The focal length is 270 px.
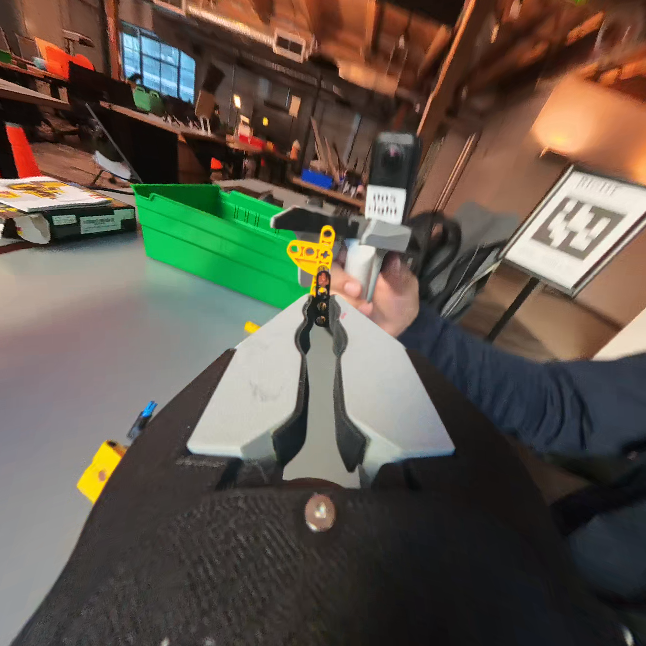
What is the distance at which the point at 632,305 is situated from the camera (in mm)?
3395

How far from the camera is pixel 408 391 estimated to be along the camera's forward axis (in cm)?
7.9

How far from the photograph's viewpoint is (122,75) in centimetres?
489.3

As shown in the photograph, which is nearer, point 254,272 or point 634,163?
point 254,272

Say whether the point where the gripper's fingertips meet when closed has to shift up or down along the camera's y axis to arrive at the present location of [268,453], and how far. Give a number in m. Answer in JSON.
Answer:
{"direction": "down", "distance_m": 0.047}

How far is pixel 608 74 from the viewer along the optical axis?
3.58m

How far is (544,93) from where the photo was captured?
401.6cm

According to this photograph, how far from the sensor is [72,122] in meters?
3.98

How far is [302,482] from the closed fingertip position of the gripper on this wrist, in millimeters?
147

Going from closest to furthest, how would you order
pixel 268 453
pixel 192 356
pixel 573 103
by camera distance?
pixel 268 453, pixel 192 356, pixel 573 103

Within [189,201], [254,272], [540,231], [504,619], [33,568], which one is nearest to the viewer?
[504,619]

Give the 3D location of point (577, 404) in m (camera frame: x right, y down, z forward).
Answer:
(0.269, 0.086, 0.287)

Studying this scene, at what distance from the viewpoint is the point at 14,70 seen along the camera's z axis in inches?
122.80

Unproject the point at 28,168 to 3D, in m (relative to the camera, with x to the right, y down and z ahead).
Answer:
(-2.484, -1.305, 2.288)

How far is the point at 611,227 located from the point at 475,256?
0.34 meters

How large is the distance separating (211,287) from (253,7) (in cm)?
692.7

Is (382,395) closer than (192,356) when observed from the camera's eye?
Yes

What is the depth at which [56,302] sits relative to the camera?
28.7 centimetres

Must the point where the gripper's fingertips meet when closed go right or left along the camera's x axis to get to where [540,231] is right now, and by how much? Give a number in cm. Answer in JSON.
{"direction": "right", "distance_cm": 65.9}

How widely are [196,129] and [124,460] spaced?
394.7cm

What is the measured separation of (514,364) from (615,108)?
19.196ft

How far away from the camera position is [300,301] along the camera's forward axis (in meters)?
0.12

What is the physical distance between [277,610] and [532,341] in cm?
364.2

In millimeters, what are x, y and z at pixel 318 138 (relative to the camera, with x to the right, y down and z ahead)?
(-44, -1676, 2466)

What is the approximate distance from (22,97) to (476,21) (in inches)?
144.92

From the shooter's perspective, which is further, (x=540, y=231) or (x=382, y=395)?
(x=540, y=231)

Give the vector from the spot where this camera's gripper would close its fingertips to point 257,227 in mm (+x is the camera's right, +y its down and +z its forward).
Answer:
(-134, -181, 406)
